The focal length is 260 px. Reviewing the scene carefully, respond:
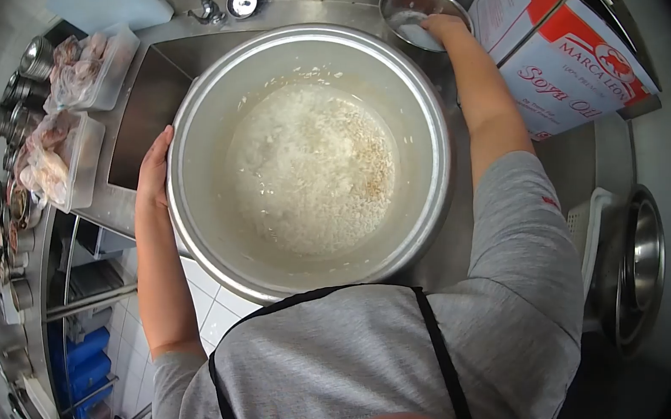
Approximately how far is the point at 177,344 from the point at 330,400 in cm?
22.2

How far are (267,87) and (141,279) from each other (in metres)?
0.368

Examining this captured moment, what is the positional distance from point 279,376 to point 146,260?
9.05 inches

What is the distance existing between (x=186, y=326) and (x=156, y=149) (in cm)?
24.0

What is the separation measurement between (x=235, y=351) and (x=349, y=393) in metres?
0.109

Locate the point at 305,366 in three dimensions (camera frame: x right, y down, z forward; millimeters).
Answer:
(-22, 124, 180)

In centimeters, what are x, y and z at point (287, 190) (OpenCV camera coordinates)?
(-8.2, -3.2, 44.2)

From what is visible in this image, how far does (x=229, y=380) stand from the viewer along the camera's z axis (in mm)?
173

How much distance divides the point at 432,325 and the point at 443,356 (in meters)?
0.034

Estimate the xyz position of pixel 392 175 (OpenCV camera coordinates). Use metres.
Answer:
(0.099, -0.058, 0.446)

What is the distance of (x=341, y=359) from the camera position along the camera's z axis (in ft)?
0.613

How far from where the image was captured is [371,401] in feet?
0.480

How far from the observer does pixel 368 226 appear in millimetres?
444

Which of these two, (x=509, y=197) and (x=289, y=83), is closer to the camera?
(x=509, y=197)

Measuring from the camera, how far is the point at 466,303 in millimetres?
166

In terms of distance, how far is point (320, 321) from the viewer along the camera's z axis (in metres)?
0.228

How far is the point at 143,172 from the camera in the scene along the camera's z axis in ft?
0.925

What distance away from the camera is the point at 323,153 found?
438mm

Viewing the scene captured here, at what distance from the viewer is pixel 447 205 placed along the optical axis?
0.931ft
